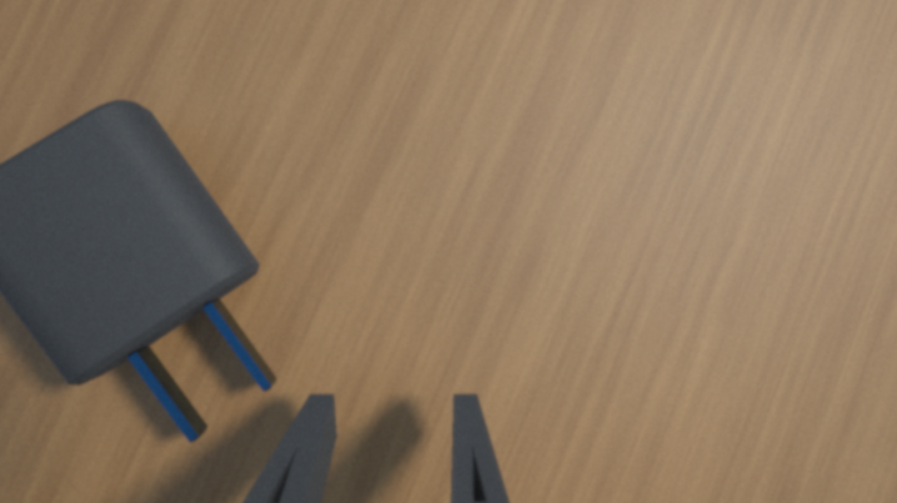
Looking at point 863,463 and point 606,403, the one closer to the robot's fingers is point 606,403.
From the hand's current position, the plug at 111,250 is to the left.
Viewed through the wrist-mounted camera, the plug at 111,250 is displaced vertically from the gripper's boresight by 3cm up.
